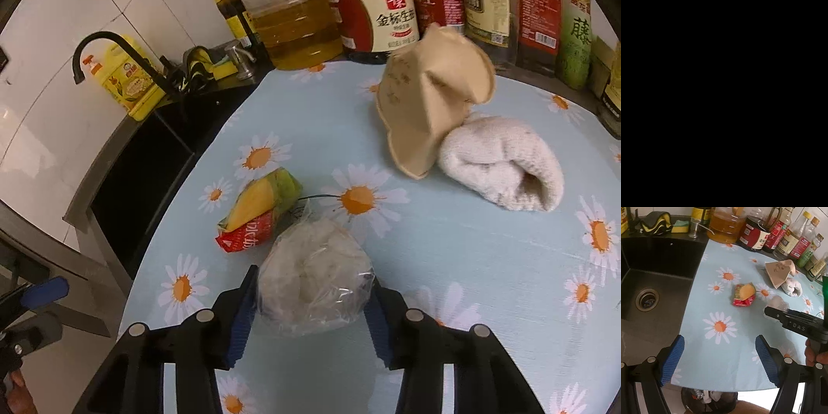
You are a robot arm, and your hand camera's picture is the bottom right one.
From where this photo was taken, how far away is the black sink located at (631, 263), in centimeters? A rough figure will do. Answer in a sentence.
From where the picture was taken, the black sink located at (631, 263) is about 41 centimeters away.
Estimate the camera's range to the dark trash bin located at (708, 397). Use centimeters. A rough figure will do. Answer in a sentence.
The dark trash bin located at (708, 397) is at a depth of 45 centimeters.
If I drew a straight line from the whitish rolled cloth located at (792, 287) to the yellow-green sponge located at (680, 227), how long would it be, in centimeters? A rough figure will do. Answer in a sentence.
The whitish rolled cloth located at (792, 287) and the yellow-green sponge located at (680, 227) are 42 centimeters apart.
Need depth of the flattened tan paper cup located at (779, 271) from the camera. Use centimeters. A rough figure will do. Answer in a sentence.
The z-distance from the camera to the flattened tan paper cup located at (779, 271) is 28 centimeters.
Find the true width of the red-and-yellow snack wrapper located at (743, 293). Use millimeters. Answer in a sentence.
The estimated width of the red-and-yellow snack wrapper located at (743, 293) is 50 millimeters.
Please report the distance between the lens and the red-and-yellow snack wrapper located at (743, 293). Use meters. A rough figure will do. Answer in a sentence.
The distance from the camera to the red-and-yellow snack wrapper located at (743, 293) is 0.25 meters.
